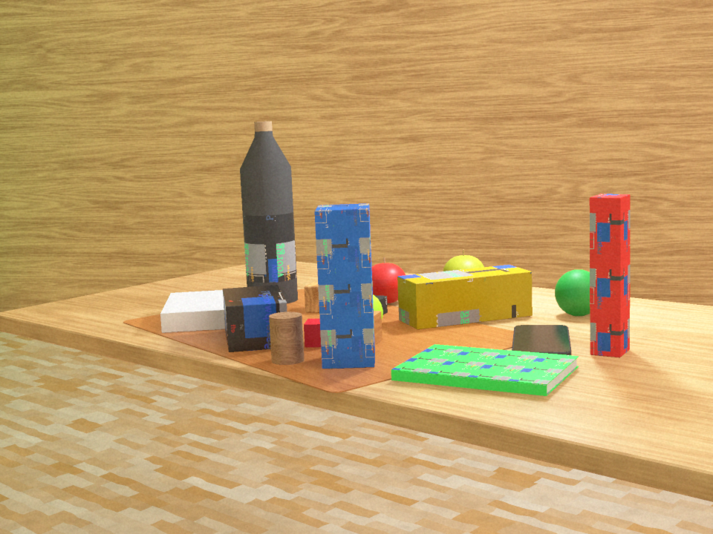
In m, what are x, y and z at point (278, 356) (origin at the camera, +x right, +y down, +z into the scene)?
(-0.103, 0.118, 1.338)

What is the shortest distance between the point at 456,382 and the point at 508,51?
3.48 metres

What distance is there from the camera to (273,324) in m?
1.33

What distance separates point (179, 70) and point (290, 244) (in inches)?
130.33

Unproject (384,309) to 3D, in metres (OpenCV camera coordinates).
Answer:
(0.045, 0.068, 1.621)

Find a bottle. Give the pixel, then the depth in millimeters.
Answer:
(268, 215), 1707 millimeters

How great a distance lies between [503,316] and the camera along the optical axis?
1.55 m

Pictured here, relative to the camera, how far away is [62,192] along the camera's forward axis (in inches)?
200.33

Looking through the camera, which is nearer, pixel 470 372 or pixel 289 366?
pixel 470 372

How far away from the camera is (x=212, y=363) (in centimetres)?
137.4

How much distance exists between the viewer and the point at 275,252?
5.641ft

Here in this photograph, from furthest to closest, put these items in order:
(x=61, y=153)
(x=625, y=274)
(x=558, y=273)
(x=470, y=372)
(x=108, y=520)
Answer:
(x=61, y=153), (x=558, y=273), (x=108, y=520), (x=625, y=274), (x=470, y=372)

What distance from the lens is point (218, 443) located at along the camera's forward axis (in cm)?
311.5

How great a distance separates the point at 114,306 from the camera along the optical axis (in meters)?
1.79

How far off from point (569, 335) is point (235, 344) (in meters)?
0.47

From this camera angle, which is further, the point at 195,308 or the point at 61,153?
the point at 61,153

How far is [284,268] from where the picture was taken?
1730mm

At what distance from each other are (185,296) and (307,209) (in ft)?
10.31
